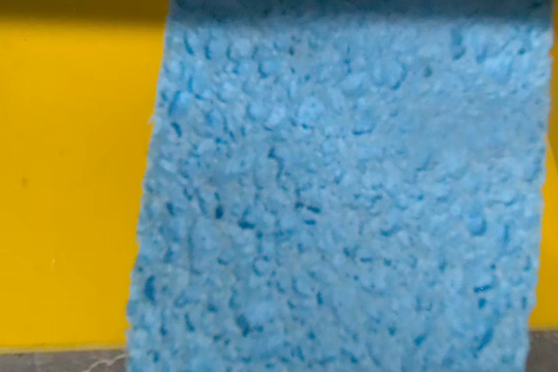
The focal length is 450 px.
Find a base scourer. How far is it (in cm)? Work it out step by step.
Position in the image: (335, 276)
Edge pixels: (136, 263), (534, 289)
Span in pixels = sqrt((534 - 136)^2 + (289 - 263)^2) = 399 px
Real span ≈ 7.1 cm
Depth = focal length * real span / span in pixels = 450 * 7.1 / 399 = 8.0 cm
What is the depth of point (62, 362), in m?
0.13
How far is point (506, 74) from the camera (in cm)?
8.4
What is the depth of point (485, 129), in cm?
8.3
